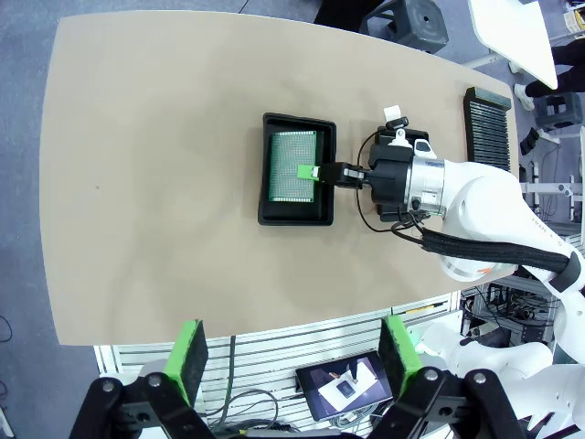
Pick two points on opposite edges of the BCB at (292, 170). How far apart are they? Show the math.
Actual size ≈ 12.7 cm
Endpoints: (291, 201), (294, 132)
Size in pixels = sqrt((294 - 291)^2 + (201 - 132)^2) = 69 px
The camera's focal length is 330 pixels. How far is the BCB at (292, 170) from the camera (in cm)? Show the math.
Distance = focal length * actual size / size in pixels = 330 * 12.7 / 69 = 60.7 cm
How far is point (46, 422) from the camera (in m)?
1.127
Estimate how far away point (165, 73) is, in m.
0.492
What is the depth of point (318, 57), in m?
0.587
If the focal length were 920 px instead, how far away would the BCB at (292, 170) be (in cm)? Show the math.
Distance = focal length * actual size / size in pixels = 920 * 12.7 / 69 = 169.3 cm
